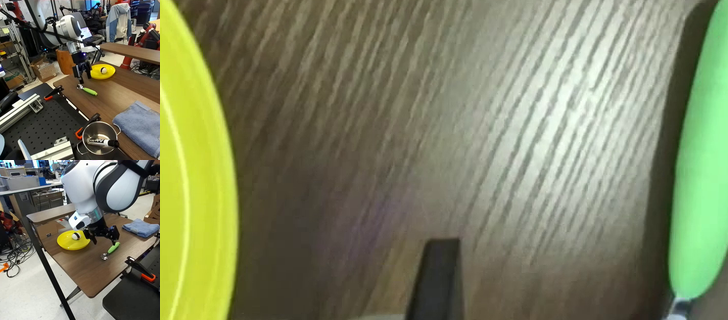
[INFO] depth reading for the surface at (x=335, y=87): 19.7 cm.
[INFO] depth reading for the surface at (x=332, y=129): 19.7 cm.
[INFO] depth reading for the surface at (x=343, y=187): 19.6 cm.
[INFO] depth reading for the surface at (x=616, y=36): 20.7 cm.
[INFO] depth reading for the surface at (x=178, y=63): 18.1 cm.
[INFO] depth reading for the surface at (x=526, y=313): 20.1 cm.
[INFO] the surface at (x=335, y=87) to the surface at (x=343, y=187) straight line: 2.6 cm.
